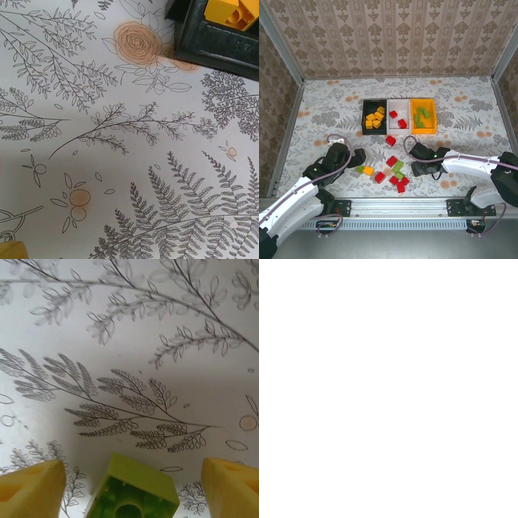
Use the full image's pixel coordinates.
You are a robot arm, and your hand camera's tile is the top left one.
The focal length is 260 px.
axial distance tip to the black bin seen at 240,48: 135 millimetres
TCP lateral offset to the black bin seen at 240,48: right by 64 millimetres
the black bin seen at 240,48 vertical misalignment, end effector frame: up by 62 millimetres
